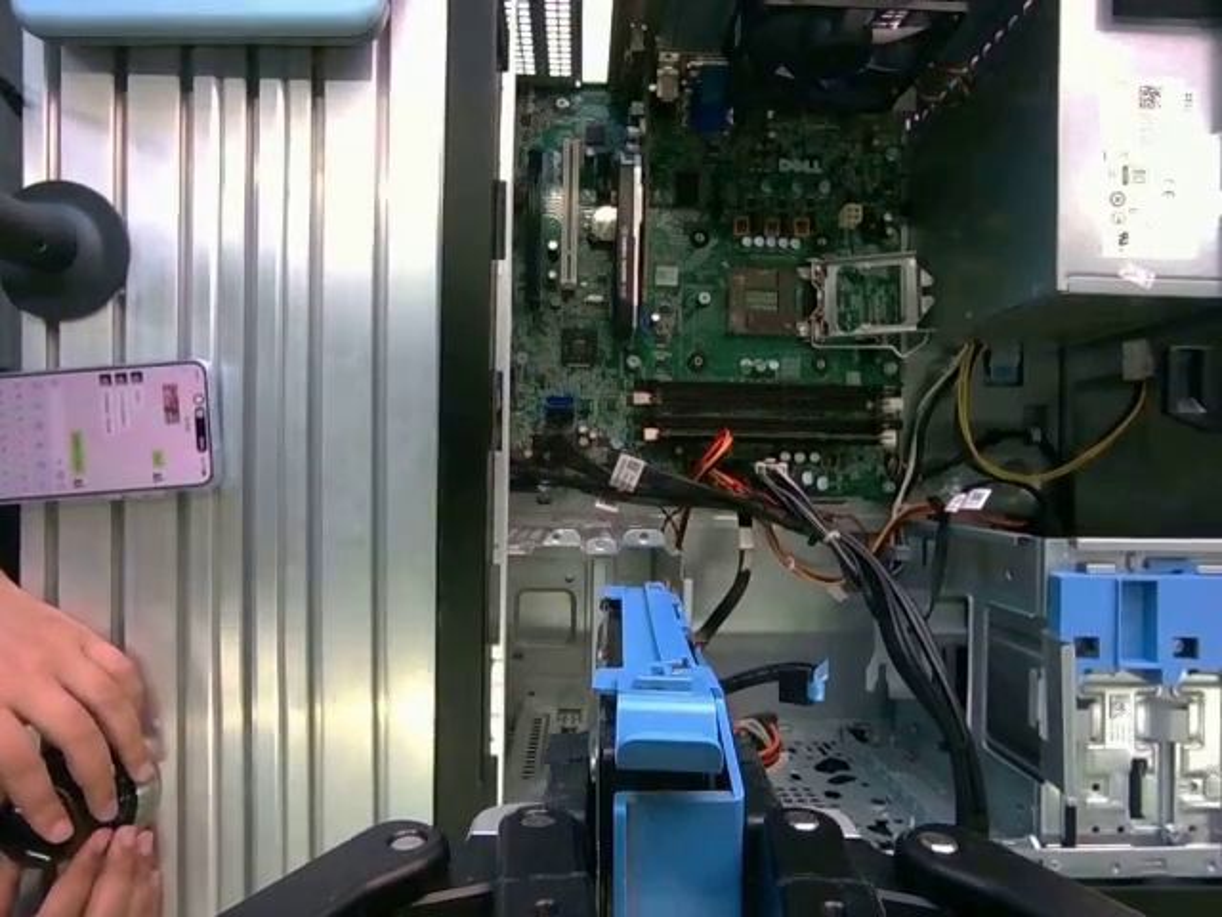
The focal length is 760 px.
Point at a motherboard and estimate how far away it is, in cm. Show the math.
Location: (715, 281)
Edge pixels: (691, 464), (727, 115)
Span in the image = sqrt((727 - 691)**2 + (464 - 115)**2) = 351 px
Physical span ~ 21.2 cm
Depth = focal length * physical span / span in the image = 760 * 21.2 / 351 = 45.9 cm
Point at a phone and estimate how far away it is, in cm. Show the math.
Location: (104, 430)
Edge pixels: (102, 367), (111, 494)
Span in the image = sqrt((111 - 102)**2 + (494 - 367)**2) = 127 px
Physical span ~ 7.6 cm
Depth = focal length * physical span / span in the image = 760 * 7.6 / 127 = 45.5 cm
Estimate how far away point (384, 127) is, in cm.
46.5
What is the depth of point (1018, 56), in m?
0.355
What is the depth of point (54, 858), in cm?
40.9
